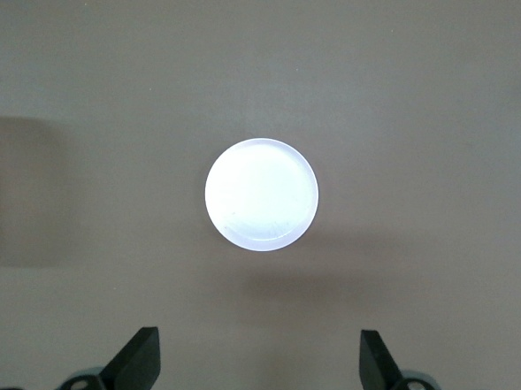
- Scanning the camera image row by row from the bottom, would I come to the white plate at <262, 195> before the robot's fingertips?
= no
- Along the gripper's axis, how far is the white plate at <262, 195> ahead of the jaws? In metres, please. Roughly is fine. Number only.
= 0.41
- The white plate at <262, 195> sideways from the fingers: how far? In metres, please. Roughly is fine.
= 0.02 left
